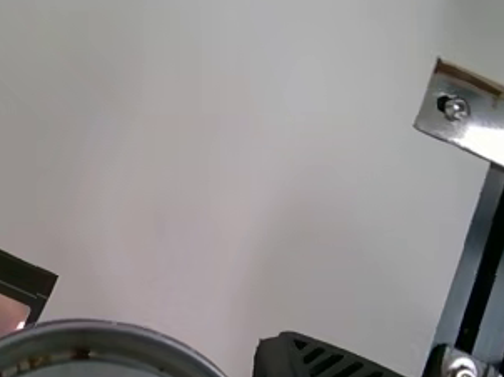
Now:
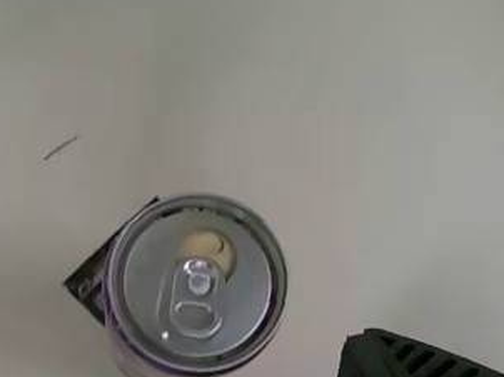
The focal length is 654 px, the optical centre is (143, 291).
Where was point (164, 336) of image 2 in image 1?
moved
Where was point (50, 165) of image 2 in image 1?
out of view
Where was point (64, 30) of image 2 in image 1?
out of view
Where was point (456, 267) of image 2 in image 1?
[314, 172]
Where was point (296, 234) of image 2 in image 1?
[115, 203]
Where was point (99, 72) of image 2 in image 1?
out of view
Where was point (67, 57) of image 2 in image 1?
out of view
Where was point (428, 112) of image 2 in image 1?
[218, 4]
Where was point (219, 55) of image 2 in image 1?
out of view
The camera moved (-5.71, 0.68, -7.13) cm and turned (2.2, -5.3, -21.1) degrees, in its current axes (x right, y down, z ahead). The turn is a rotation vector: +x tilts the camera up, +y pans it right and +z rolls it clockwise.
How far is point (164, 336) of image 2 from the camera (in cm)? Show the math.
In image 1: it moved, so can't triangulate
Depth by eye ~ 19.4 cm
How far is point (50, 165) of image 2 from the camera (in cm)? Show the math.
In image 1: out of view, so can't triangulate
Depth by eye ~ 35.7 cm
